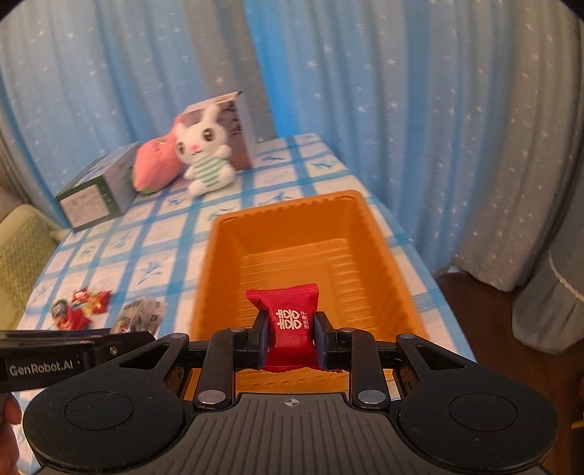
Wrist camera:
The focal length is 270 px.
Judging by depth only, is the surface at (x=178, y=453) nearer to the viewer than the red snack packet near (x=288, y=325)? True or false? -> true
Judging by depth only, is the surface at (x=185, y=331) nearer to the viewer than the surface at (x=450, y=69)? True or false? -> true
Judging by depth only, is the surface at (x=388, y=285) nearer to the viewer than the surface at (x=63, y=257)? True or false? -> true
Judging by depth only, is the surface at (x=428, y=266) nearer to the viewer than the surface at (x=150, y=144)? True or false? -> false
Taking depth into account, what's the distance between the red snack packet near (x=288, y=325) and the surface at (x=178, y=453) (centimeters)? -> 9.1 centimetres
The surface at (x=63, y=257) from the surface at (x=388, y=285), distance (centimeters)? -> 75.6 centimetres
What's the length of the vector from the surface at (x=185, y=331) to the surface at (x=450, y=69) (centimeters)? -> 93.5 centimetres
